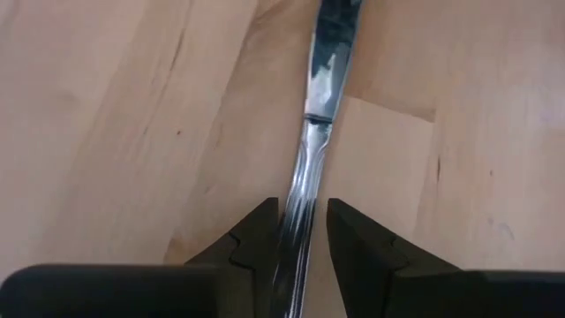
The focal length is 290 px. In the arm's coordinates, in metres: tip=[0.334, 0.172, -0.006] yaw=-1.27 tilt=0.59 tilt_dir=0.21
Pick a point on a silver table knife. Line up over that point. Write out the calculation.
Silver table knife: pixel (309, 142)
Going straight down, the gripper lands at: (307, 209)
Offset right in the image ≈ 0.002 m
Offset up in the image ≈ 0.027 m
Image right, in the arm's axes = (cos(yaw), sin(yaw)) = (cos(-1.27), sin(-1.27)) = (0.296, -0.955)
Image up, in the arm's axes = (-sin(yaw), cos(yaw)) = (0.955, 0.296)
Move = offset right × image right + offset up × image up = 0.002 × (0.296, -0.955) + 0.027 × (0.955, 0.296) = (0.026, 0.006) m
New position = tip + move = (0.334, 0.172) + (0.026, 0.006) = (0.360, 0.178) m
Distance to move = √(0.026² + 0.006²) = 0.027 m
Already lined up (within 0.02 m)? 0.027 ≥ 0.02, so no
